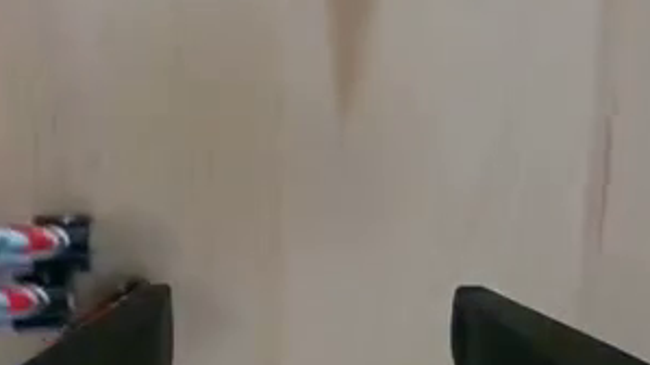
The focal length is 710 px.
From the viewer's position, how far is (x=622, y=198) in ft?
0.73

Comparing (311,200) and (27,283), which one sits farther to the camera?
(311,200)

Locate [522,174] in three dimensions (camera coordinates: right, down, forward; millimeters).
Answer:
(57, -2, 213)

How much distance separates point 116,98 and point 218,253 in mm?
50

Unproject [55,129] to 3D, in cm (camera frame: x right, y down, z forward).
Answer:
(-7.1, -1.4, 17.9)

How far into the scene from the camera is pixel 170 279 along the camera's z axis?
19.1 cm

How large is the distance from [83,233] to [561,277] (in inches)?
5.58

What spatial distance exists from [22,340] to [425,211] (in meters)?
0.12

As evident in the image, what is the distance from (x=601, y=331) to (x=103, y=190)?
0.515 ft

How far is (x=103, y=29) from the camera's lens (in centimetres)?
17.9

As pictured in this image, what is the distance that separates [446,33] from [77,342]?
0.15 meters

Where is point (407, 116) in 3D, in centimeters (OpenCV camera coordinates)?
(2.3, -1.9, 20.2)

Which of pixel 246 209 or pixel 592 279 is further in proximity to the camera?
pixel 592 279

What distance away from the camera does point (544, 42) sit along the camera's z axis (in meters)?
0.21

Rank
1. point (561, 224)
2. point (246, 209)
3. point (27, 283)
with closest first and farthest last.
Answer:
point (27, 283), point (246, 209), point (561, 224)

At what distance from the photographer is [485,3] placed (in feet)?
0.67

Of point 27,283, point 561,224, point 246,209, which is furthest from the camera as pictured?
point 561,224

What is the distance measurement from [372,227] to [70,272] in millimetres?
84

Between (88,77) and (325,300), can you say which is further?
(325,300)

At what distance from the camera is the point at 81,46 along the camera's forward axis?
7.01 inches

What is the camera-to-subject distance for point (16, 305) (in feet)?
0.55

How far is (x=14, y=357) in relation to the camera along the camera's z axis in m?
0.18

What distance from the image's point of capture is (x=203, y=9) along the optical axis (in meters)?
0.18
